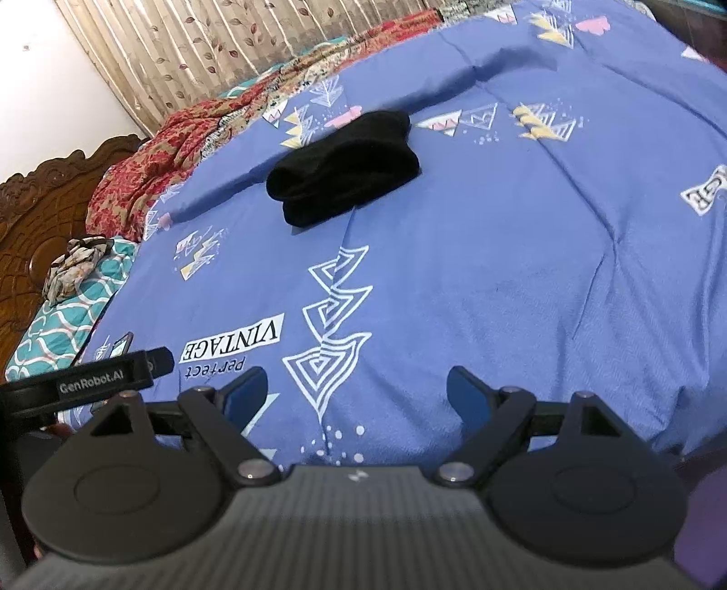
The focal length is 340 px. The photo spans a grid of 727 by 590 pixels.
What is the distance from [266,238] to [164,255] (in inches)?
12.57

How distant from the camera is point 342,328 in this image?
24.4 centimetres

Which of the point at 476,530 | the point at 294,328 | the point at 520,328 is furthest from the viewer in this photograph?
the point at 294,328

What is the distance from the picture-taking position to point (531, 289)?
0.189 m

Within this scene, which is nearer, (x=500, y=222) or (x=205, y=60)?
(x=500, y=222)

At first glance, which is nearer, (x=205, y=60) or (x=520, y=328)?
(x=520, y=328)

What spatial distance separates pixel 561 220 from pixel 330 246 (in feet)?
0.698

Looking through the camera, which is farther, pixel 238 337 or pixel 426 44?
pixel 426 44

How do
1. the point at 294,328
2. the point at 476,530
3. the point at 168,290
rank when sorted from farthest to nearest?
the point at 168,290 → the point at 294,328 → the point at 476,530

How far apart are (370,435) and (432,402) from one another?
39 millimetres

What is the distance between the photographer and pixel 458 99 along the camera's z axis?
1.450ft

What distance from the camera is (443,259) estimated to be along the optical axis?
0.796ft

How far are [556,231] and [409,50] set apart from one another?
0.485m

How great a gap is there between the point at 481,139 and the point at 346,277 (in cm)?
22.7

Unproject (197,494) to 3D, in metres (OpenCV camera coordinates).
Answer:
(-0.028, 0.034, 0.046)

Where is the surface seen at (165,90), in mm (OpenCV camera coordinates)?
(-808, -854, 1041)

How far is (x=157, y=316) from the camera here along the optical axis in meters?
0.415

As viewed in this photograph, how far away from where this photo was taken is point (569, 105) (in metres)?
0.303

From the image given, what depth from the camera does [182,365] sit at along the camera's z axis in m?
0.308

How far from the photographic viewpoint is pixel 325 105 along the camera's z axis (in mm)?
533

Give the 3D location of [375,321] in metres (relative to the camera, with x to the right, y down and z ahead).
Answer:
(0.011, 0.017, 0.234)

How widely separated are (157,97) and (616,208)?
156.4 cm

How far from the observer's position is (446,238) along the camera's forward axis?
0.257 meters
